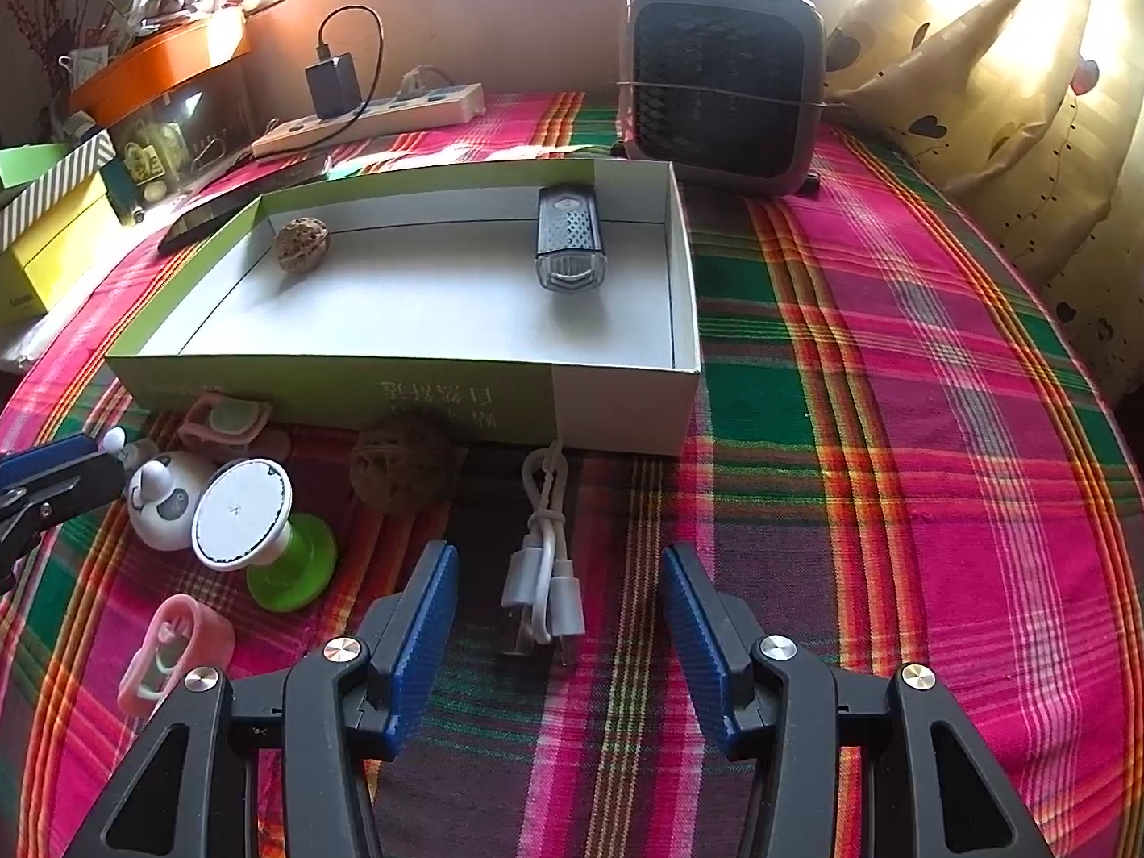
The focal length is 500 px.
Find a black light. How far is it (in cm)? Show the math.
Pixel: (568, 246)
Opposite edges: (537, 238), (601, 238)
Size in pixels = 601 - 537 = 64 px
Physical size ~ 2.5 cm
Distance from the camera = focal length * physical size / size in pixels = 500 * 2.5 / 64 = 19.5 cm
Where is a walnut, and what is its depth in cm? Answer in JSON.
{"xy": [302, 246], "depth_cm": 21.6}
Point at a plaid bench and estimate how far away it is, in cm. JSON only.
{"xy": [920, 451], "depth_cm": 14.0}
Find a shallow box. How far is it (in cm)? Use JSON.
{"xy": [614, 403], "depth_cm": 13.0}
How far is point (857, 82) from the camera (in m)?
0.331
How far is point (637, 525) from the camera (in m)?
0.134
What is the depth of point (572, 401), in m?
0.130
